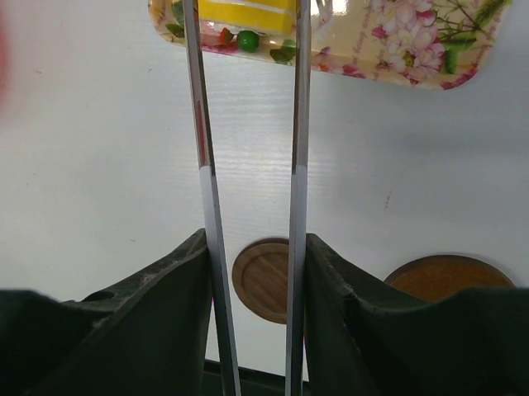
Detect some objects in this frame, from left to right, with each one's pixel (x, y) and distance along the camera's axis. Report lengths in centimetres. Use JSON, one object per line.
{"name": "red object", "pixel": [226, 36], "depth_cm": 20.6}
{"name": "green ball", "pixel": [247, 41], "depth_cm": 20.3}
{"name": "brown round coaster", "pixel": [259, 273], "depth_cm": 29.0}
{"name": "floral tray", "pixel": [431, 44], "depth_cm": 19.6}
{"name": "brown round coaster", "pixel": [432, 278], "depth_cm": 24.8}

